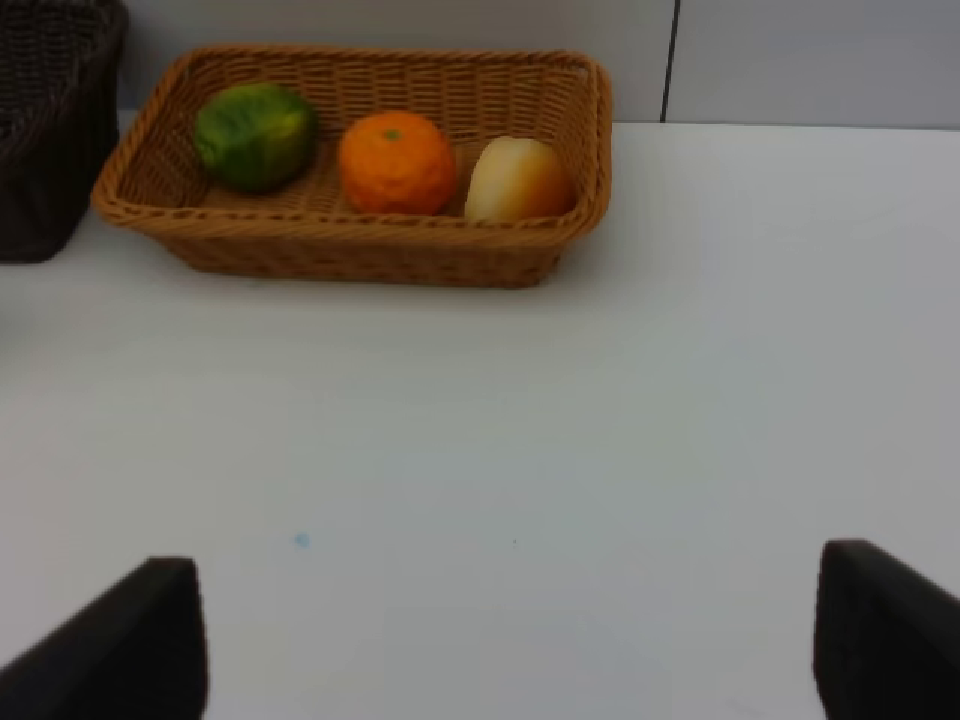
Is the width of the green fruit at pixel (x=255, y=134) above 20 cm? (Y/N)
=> N
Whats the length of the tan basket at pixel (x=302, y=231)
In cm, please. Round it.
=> 30 cm
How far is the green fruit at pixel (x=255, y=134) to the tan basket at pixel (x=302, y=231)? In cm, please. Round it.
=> 11 cm
